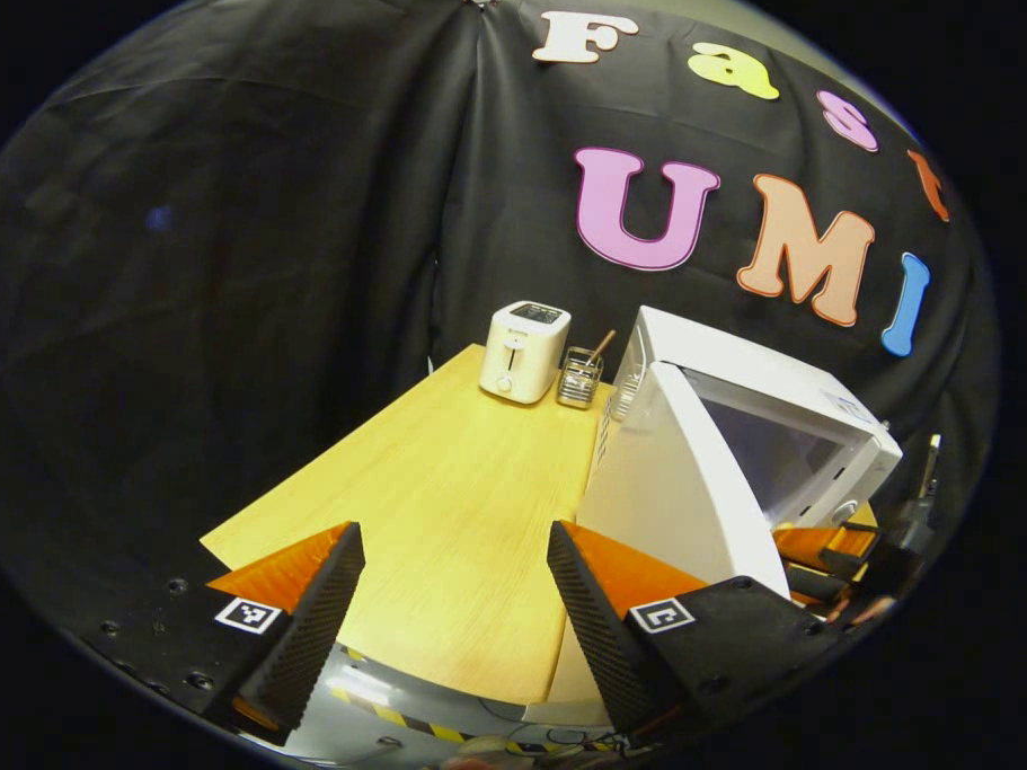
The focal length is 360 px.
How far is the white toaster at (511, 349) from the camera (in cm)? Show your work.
Real size ≈ 13.5 cm
Opposite edges: (486, 343), (559, 361)
Apparent size = √((559 - 486)² + (361 - 343)²) = 75 px
Distance = focal length × real size / apparent size = 360 × 13.5 / 75 = 64.8 cm
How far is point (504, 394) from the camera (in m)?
0.631
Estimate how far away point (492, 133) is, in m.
0.702
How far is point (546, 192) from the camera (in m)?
0.718
